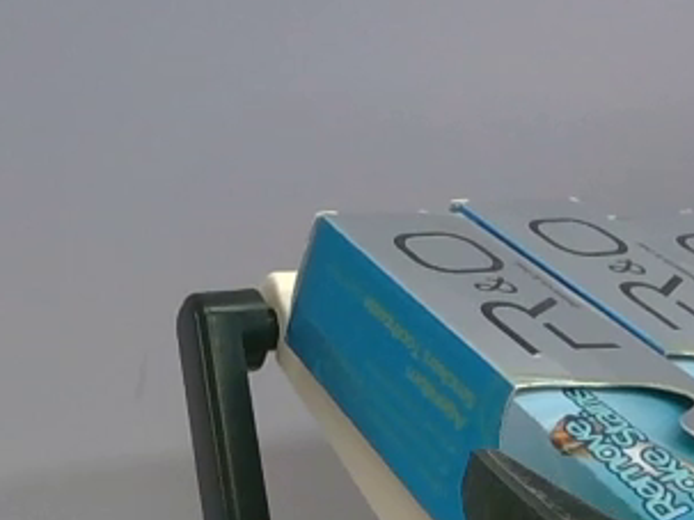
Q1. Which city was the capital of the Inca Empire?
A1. The capital of the Inca Empire was Cusco, in what is now Peru.

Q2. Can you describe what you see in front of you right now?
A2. I see silver and blue cartons side by side, with large dark lettering on their silver faces and mention of removing smoke stains on the front of one. A dark, bent bar stands to the left of a cream-coloured edge beside the nearest carton. Everything is set against a plain grey background.

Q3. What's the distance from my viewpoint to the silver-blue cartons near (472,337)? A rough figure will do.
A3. Approx. 0.19 m.

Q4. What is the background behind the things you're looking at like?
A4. It is a plain, smooth grey surface.

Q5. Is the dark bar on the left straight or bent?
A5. Bent at the top

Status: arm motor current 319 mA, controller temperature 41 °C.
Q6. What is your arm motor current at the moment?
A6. My arm motor current is 319 mA.

